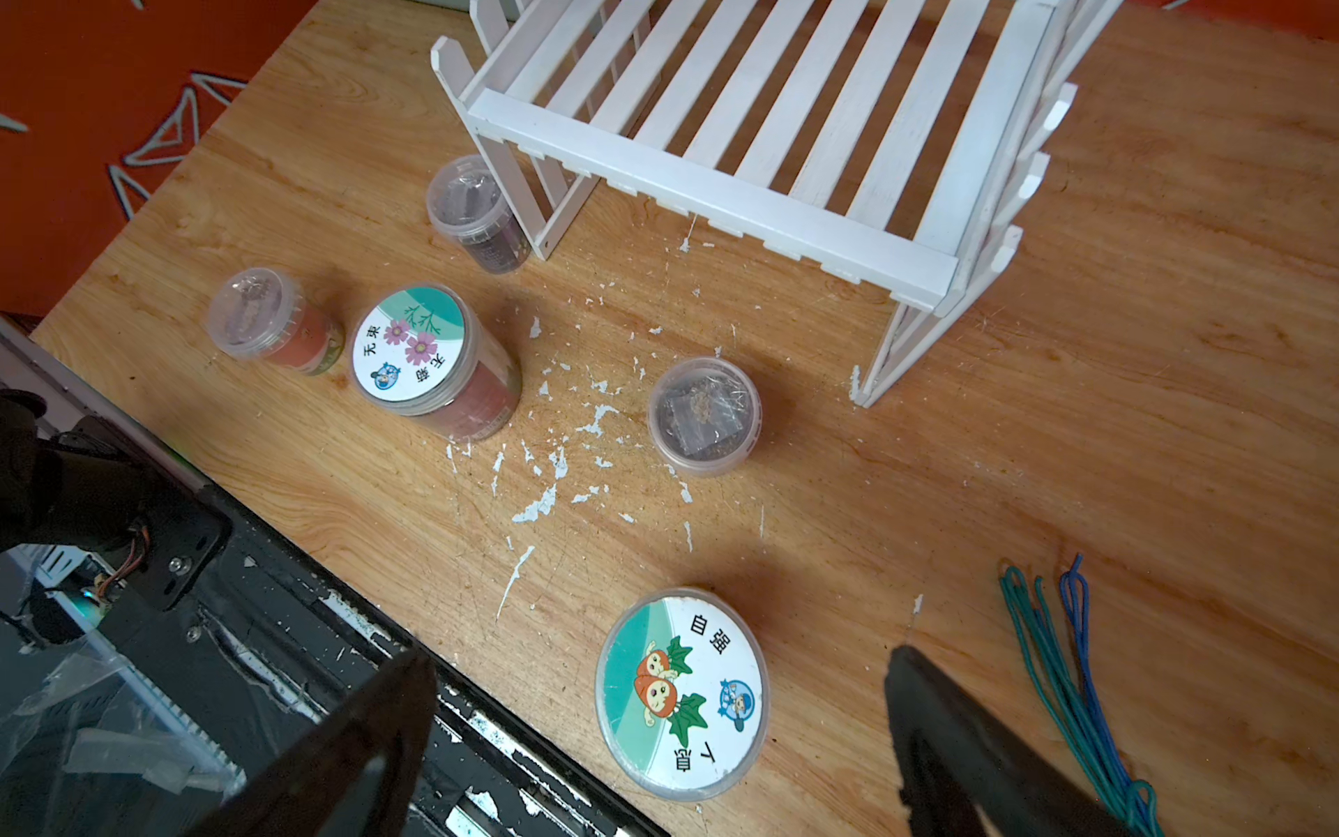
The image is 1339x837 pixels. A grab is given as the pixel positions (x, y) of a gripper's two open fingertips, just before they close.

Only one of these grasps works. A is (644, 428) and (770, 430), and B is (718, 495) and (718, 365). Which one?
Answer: A

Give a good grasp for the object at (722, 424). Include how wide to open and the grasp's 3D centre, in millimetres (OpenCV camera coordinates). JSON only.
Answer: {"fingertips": [[640, 432], [773, 420]], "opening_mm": 89, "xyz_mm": [34, 11, 313]}

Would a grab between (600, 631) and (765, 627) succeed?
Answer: Yes

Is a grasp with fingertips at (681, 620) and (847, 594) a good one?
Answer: No

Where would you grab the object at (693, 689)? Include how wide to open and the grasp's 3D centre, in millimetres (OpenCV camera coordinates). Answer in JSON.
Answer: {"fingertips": [[665, 576], [769, 742]], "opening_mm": 90, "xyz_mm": [31, 122, 249]}

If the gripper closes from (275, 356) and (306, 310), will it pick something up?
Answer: No

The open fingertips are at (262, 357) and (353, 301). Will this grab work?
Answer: No

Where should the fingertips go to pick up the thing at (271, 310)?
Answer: [[245, 377], [317, 280]]

